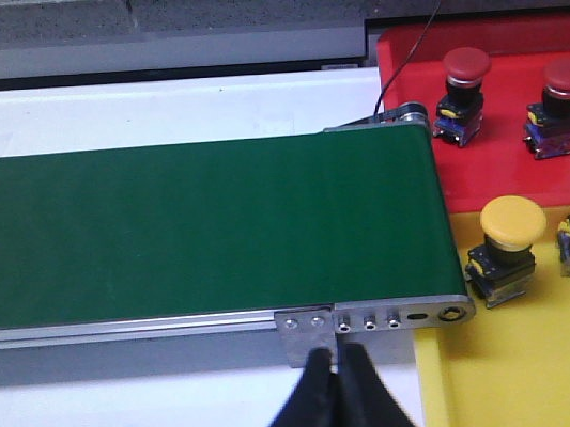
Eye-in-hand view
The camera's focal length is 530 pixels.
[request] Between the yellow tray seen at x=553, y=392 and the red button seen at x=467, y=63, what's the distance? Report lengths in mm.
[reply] Roughly 249 millimeters in a straight line.
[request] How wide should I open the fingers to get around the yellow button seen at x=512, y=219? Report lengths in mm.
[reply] Close to 36 millimeters.
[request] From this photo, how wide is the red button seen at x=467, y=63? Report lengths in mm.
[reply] Around 35 millimeters, I'd say.
